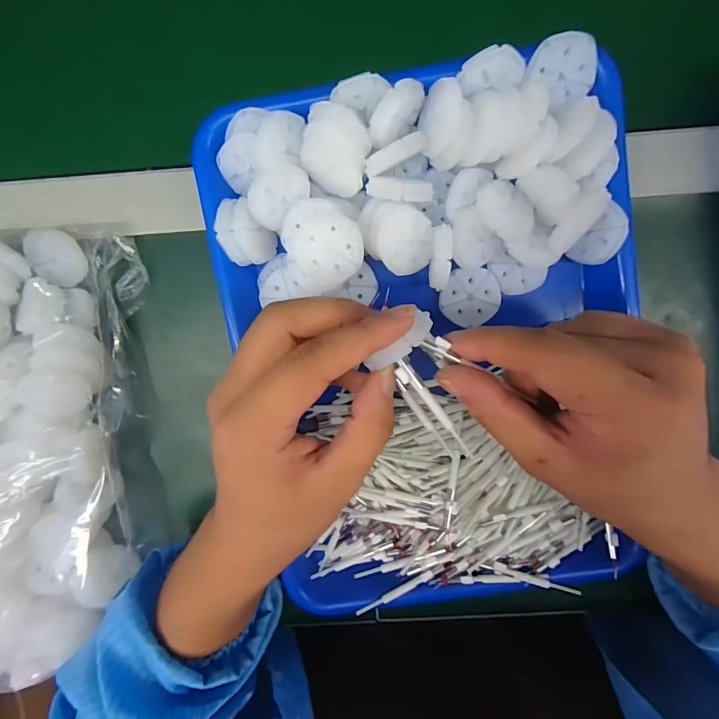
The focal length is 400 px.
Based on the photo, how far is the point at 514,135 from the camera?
214mm

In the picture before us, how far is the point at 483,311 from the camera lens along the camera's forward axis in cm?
26.3

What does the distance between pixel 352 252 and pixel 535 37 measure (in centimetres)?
70.8

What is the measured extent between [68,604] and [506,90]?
42.3 centimetres

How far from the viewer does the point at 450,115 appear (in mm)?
213

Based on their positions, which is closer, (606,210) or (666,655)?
(606,210)

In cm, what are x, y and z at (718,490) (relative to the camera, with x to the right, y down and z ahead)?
(17.6, 6.4, 19.9)

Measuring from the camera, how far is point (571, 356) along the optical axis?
0.158 m

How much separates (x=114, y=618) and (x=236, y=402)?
0.166 m

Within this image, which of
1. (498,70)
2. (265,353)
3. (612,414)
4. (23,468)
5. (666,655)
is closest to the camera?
(612,414)

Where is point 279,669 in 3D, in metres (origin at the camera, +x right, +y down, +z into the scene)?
(-0.051, 0.200, 0.262)

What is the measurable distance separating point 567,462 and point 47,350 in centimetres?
29.8

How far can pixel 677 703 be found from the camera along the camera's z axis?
0.787ft

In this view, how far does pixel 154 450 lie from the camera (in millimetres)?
299

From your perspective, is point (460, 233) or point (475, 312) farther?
point (475, 312)

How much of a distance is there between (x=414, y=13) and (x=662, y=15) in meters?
0.375

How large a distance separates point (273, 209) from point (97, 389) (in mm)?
166

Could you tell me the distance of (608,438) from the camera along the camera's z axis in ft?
0.505

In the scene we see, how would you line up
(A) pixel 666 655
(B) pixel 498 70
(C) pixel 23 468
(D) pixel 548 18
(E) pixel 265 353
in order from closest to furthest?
(E) pixel 265 353 < (B) pixel 498 70 < (C) pixel 23 468 < (A) pixel 666 655 < (D) pixel 548 18

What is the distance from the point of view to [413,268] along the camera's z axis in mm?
239

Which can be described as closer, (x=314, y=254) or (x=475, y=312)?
(x=314, y=254)

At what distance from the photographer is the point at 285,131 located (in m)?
0.222

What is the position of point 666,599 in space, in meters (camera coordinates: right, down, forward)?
(0.189, 0.147, 0.249)
